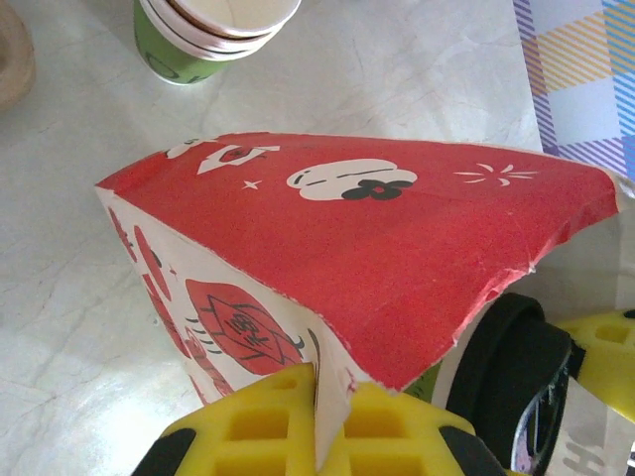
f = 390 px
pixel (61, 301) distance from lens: 29.1cm
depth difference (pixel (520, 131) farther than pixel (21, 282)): 28.7cm
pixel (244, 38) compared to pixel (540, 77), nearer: pixel (244, 38)
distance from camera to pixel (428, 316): 6.5cm
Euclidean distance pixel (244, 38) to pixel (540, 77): 58.3cm
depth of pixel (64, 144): 28.6cm
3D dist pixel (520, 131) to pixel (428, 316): 60.0cm
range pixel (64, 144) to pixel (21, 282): 10.5cm
